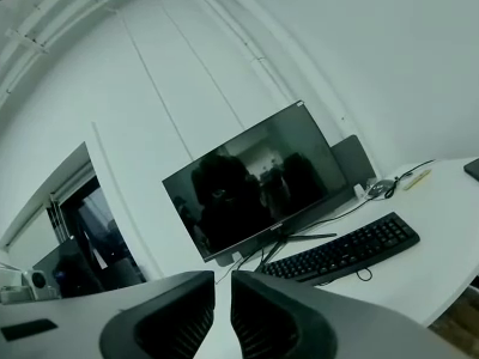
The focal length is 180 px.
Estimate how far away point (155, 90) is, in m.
0.972
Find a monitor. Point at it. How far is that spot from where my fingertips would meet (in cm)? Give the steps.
Where the fingertips would meet: pixel (210, 270), depth ~ 10.7 cm
Monitor: pixel (276, 177), depth ~ 64.2 cm
Ahead = object depth - fingertip depth = 64.2 - 10.7 = 53.5 cm
Right of the fingertips ~ 20.2 cm
Down from the fingertips ~ -8.0 cm
Total distance = sqrt(ahead**2 + right**2 + down**2) = sqrt(53.5**2 + 20.2**2 + (-8.0)**2) = 57.7 cm
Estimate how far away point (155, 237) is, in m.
0.969
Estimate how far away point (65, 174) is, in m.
1.190
